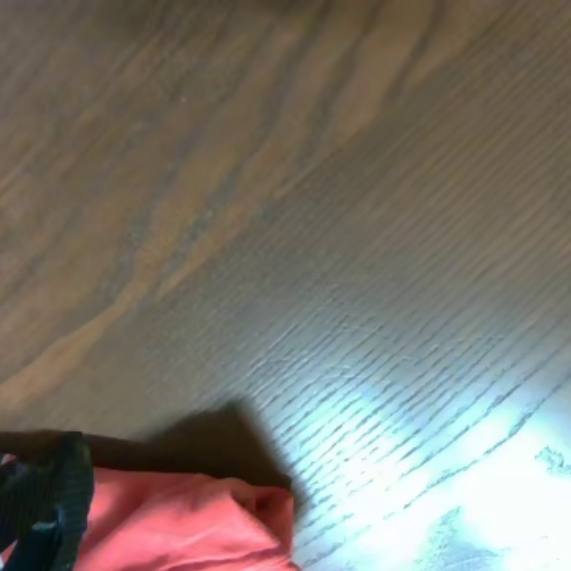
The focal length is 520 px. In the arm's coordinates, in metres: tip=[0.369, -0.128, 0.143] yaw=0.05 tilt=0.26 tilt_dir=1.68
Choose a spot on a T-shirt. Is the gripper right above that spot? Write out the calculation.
T-shirt: at (172, 521)
Where the gripper would land: (348, 301)
Error right in the picture ≈ -0.089 m
Error up in the picture ≈ -0.114 m
Picture right, in the arm's axes = (cos(yaw), sin(yaw)) = (cos(0.05), sin(0.05)) = (0.999, 0.050)
Picture up, in the arm's axes = (-sin(yaw), cos(yaw)) = (-0.050, 0.999)
Move = error right * picture right + error up * picture up = -0.089 * (0.999, 0.050) + (-0.114) * (-0.050, 0.999) = (-0.083, -0.118) m
New position = tip + move = (0.369, -0.128) + (-0.083, -0.118) = (0.286, -0.246) m
Length of the move = sqrt((-0.083)^2 + (-0.118)^2) = 0.144 m
Lined up (within 0.02 m)? 0.144 >= 0.02, so no
